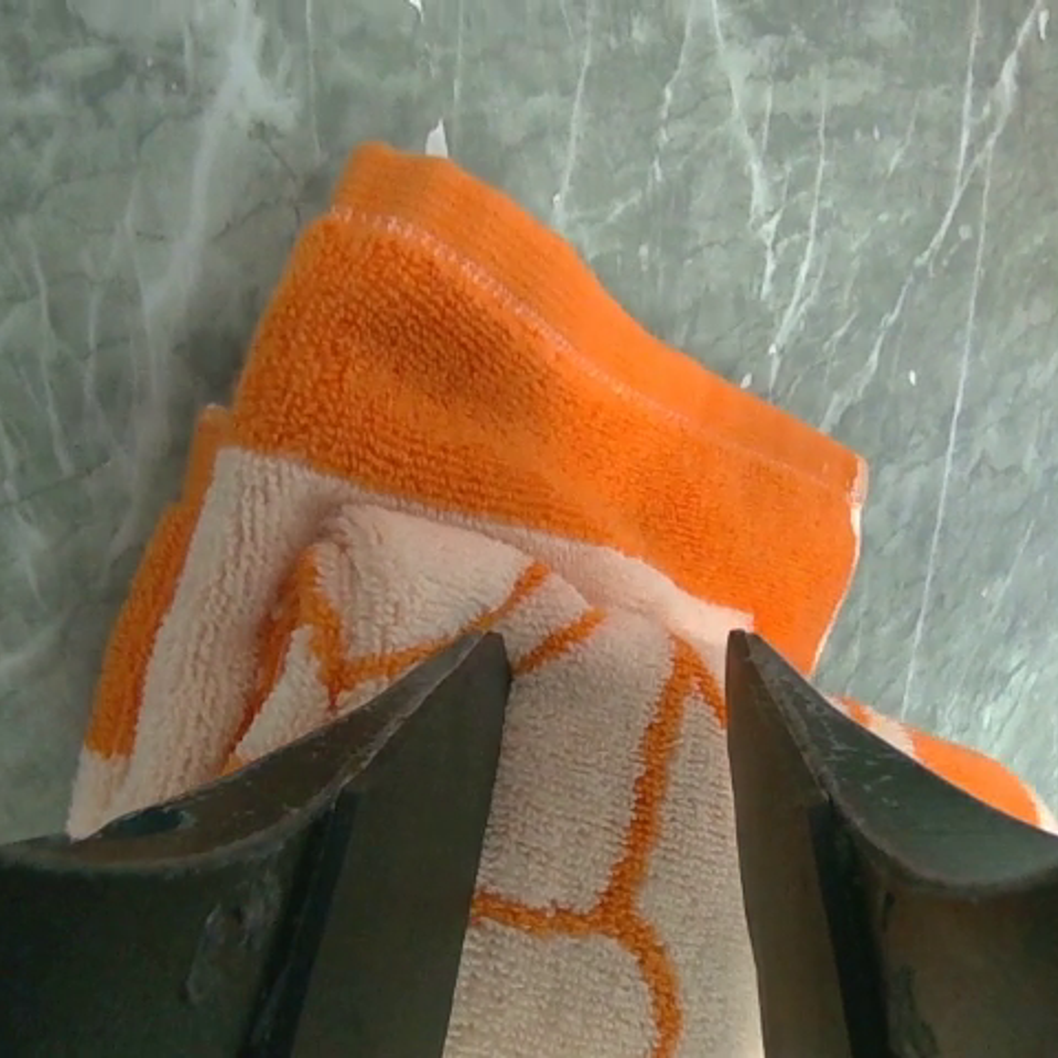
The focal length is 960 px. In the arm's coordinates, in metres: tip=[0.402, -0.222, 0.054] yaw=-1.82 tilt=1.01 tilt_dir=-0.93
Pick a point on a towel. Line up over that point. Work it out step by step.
Towel: at (474, 461)
Going straight down, the gripper lands at: (595, 643)
Offset right in the image ≈ -0.005 m
Offset up in the image ≈ 0.028 m
Image right, in the arm's axes = (cos(yaw), sin(yaw)) = (cos(-1.82), sin(-1.82)) = (-0.247, -0.969)
Image up, in the arm's axes = (-sin(yaw), cos(yaw)) = (0.969, -0.247)
Move = offset right × image right + offset up × image up = -0.005 × (-0.247, -0.969) + 0.028 × (0.969, -0.247) = (0.028, -0.002) m
Goal = tip + move = (0.402, -0.222) + (0.028, -0.002) = (0.430, -0.224) m
Length of the move = √(0.028² + (-0.002)²) = 0.028 m
Lined up to begin with (within 0.02 m)? 0.028 ≥ 0.02, so no
